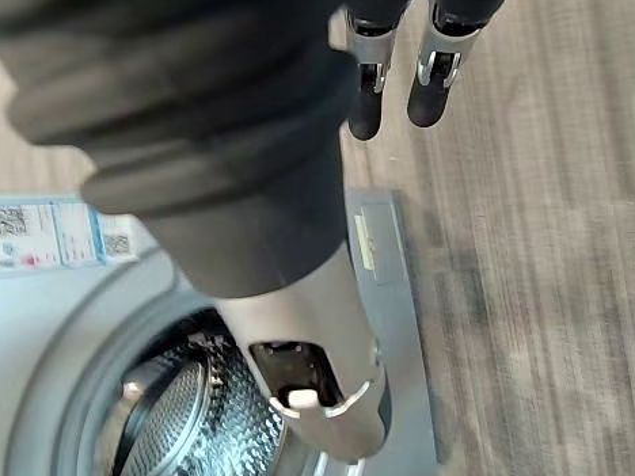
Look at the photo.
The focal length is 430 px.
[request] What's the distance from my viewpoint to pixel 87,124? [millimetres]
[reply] Around 58 mm.
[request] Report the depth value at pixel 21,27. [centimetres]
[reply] Around 4.8 cm.
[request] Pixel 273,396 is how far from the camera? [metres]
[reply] Around 0.081 m.
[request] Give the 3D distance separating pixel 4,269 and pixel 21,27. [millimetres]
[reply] Around 376 mm.
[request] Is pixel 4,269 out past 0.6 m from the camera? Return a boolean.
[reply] False
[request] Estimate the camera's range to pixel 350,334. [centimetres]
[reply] Around 7.8 cm.
